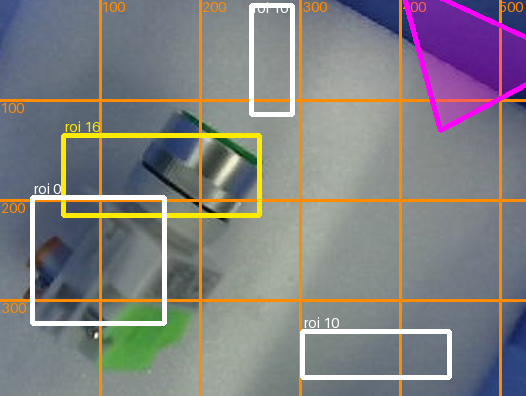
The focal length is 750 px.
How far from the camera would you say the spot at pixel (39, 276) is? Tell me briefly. About 21.9 centimeters from the camera.
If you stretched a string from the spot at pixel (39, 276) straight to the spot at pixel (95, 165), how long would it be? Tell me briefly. Just about 3.8 centimeters.
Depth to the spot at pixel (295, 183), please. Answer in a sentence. It's about 24.3 centimeters away.
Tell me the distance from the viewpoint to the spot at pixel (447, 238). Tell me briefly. Close to 25.5 centimeters.
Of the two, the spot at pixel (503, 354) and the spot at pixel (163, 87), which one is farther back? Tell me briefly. Probably the spot at pixel (503, 354).
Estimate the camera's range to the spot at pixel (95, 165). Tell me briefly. 22.9 centimeters or so.
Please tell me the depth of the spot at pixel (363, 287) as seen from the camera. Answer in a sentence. The camera is 25.4 centimeters from the spot at pixel (363, 287).
